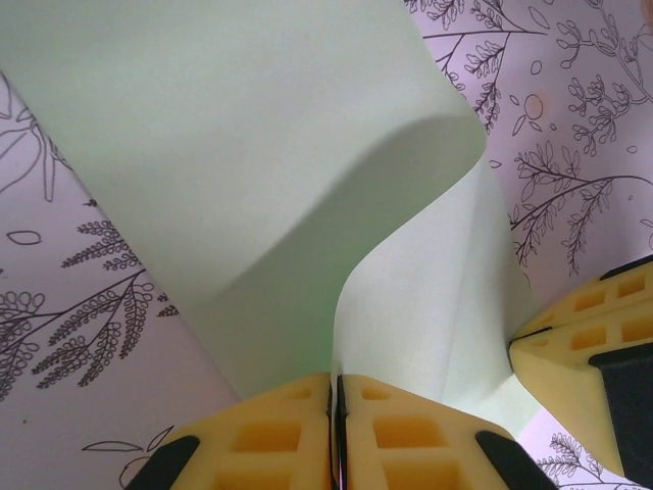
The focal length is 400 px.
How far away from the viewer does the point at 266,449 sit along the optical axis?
0.071 m

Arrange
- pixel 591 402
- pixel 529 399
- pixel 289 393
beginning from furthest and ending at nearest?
pixel 529 399 > pixel 591 402 > pixel 289 393

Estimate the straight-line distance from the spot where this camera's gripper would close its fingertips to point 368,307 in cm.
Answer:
2.6

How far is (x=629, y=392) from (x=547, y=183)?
2.97 inches

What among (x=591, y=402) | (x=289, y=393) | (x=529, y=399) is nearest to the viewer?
(x=289, y=393)

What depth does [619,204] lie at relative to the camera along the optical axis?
0.160 m

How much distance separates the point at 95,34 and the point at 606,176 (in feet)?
0.578

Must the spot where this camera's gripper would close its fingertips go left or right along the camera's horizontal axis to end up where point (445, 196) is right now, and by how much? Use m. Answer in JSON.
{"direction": "right", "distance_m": 0.033}

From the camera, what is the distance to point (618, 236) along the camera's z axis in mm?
161

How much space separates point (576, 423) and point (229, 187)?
0.115 metres

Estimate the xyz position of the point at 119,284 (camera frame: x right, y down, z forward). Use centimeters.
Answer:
(-4.7, 0.9, 8.8)

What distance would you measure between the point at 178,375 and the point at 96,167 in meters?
0.050

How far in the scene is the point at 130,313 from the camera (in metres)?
0.089

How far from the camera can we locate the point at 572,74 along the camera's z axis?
14.6 centimetres

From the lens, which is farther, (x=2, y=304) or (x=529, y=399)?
(x=529, y=399)

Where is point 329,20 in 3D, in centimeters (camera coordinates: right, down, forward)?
(0.0, -6.0, 10.6)

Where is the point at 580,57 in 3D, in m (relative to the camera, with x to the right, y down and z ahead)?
(0.094, -0.070, 0.147)

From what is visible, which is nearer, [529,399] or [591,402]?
[591,402]

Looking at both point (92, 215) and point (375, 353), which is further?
point (375, 353)

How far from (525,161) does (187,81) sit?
0.112 m

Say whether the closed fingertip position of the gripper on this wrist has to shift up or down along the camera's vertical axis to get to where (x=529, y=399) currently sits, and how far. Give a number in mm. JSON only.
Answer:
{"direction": "down", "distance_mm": 20}

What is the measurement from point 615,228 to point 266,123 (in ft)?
0.481

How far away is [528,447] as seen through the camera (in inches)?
5.63

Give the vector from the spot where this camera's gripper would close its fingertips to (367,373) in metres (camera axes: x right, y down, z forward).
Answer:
(0.009, 0.001, 0.017)

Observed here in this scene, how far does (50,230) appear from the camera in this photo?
8.2cm

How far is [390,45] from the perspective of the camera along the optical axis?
114mm

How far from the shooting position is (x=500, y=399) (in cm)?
13.4
